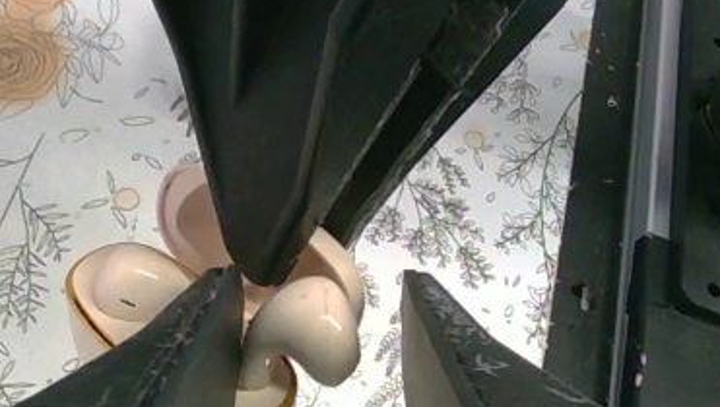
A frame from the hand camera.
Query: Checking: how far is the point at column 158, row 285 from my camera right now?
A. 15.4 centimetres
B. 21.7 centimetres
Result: A
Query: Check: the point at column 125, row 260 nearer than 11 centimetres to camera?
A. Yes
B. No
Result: B
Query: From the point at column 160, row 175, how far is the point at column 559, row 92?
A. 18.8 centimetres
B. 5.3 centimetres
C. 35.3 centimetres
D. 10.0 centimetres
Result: A
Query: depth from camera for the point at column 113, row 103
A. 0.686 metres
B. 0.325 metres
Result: B
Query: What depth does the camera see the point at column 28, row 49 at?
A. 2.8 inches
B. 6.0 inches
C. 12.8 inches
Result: C
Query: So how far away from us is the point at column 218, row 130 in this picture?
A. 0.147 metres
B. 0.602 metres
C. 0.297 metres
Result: A
